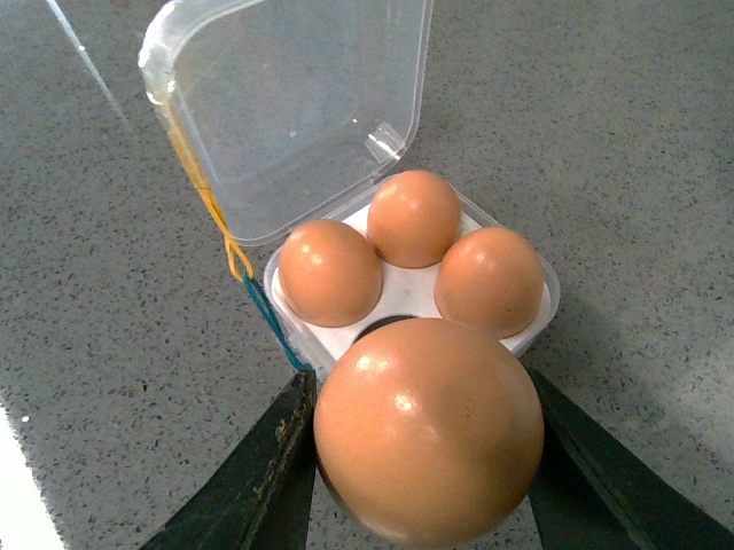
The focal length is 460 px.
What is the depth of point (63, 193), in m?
0.270
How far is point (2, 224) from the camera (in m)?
0.258
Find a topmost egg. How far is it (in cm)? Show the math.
Location: (414, 218)
Opposite edges: (414, 171), (414, 267)
Apparent size = 267 - 171 = 96 px
Real size ≈ 4.1 cm
Distance from the camera = focal length * real size / apparent size = 460 * 4.1 / 96 = 19.6 cm
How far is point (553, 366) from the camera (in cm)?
20.7
